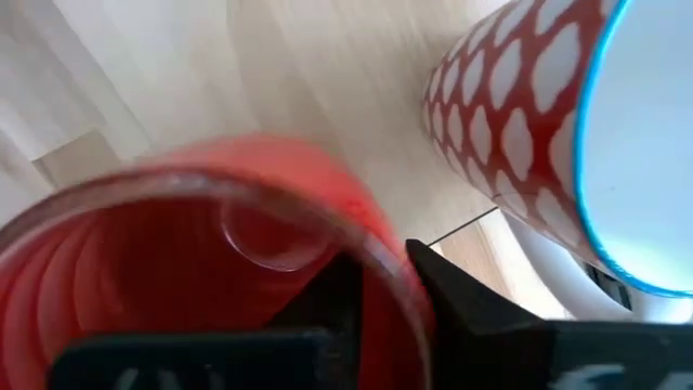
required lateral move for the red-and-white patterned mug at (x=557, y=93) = right
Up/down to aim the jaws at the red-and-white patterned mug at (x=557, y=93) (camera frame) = up
